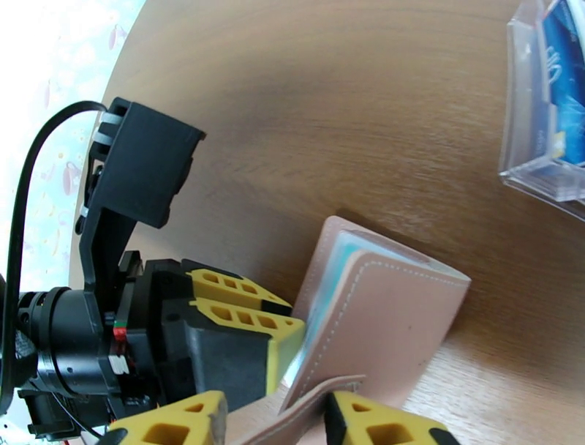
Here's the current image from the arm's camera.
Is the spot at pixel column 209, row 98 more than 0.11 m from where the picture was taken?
yep
